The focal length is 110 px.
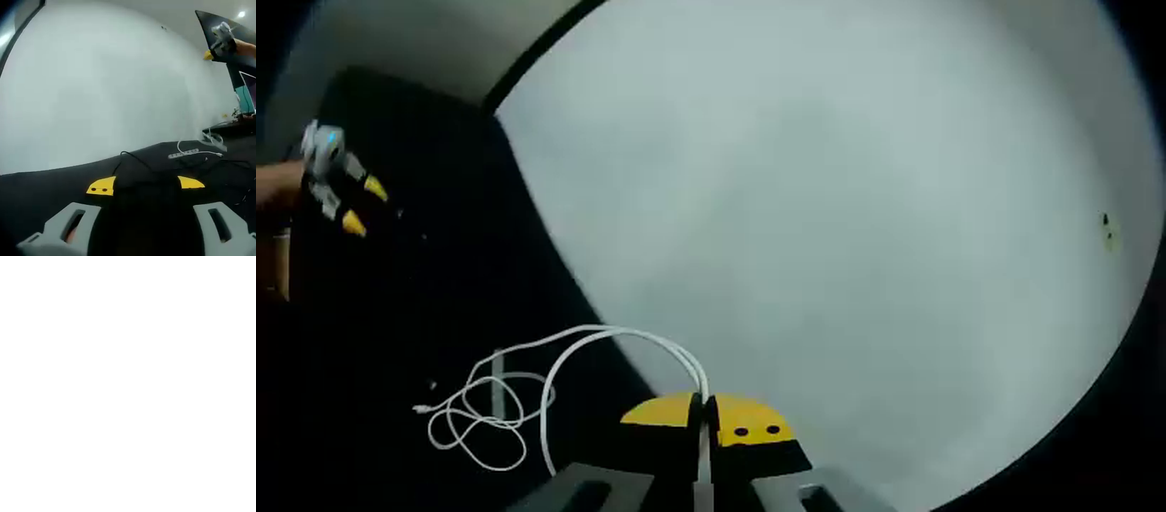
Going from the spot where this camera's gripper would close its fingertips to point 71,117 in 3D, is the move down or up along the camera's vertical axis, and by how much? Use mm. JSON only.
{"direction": "up", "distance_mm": 105}

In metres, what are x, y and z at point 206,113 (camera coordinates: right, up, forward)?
(1.087, 0.211, 1.291)

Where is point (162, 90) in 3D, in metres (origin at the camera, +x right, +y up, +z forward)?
(0.285, 0.322, 0.893)

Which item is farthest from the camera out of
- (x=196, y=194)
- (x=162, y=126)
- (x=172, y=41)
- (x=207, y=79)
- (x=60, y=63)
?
(x=207, y=79)

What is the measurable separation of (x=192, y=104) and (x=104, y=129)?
3.336 feet

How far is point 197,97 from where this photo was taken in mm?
1196

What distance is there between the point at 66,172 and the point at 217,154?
58.0cm

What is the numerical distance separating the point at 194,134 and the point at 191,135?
0.074 meters

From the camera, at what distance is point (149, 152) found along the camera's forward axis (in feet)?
1.840

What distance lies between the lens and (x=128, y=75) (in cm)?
74.8

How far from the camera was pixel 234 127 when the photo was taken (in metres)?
0.831

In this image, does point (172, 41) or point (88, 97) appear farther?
point (172, 41)

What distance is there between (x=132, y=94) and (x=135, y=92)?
2.3 cm

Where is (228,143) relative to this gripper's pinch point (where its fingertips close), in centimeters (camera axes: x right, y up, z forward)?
(39.4, -1.6, 20.4)

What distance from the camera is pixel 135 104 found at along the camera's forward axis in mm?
750

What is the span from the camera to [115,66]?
70.7 cm

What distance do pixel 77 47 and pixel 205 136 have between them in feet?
5.247

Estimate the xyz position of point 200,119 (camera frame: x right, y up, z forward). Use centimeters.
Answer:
(88.8, 10.5, 118.0)

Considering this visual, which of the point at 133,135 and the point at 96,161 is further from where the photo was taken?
the point at 133,135

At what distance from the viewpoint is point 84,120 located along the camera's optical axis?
1.921 ft

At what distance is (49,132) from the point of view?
19.02 inches

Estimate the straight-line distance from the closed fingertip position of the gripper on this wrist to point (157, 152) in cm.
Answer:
41.9

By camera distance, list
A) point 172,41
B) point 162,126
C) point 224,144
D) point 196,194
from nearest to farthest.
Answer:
1. point 196,194
2. point 224,144
3. point 162,126
4. point 172,41

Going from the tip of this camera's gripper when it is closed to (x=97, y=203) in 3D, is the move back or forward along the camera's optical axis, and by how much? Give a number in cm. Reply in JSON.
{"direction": "back", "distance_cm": 5.9}

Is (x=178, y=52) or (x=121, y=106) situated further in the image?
(x=178, y=52)

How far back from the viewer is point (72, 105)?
557 mm

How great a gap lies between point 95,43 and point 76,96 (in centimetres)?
45.2
